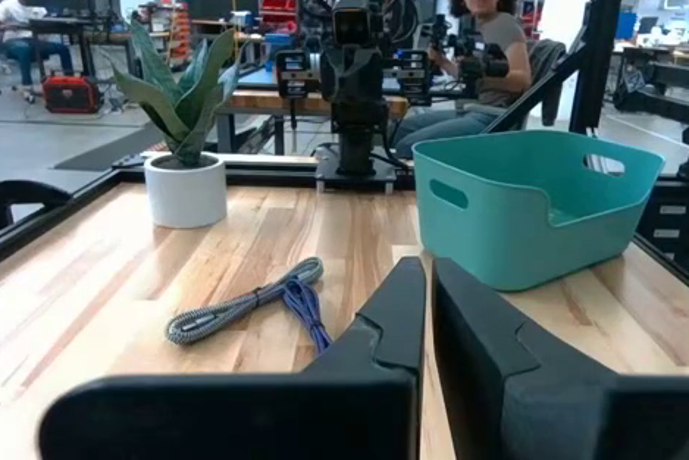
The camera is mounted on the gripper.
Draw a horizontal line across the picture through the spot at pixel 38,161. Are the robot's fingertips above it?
no
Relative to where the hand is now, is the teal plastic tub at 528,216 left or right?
right
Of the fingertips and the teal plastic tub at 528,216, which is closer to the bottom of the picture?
the fingertips
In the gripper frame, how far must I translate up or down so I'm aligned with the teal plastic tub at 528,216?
down by 11 cm
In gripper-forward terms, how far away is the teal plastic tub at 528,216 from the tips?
around 32 cm
